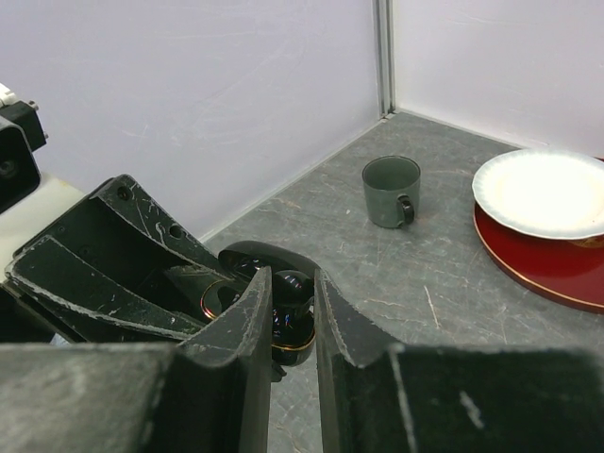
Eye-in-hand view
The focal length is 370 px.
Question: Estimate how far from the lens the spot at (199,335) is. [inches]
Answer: Looking through the camera, the spot at (199,335) is about 3.3 in away.

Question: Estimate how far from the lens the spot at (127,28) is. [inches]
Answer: Looking through the camera, the spot at (127,28) is about 20.4 in away.

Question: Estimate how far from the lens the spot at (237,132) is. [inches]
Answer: Looking through the camera, the spot at (237,132) is about 27.9 in away.

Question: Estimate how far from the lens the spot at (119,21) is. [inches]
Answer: Looking through the camera, the spot at (119,21) is about 20.0 in away.

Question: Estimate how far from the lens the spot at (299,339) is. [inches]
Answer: Looking through the camera, the spot at (299,339) is about 6.1 in away.

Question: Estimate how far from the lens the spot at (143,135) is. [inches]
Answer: Looking through the camera, the spot at (143,135) is about 23.7 in away.

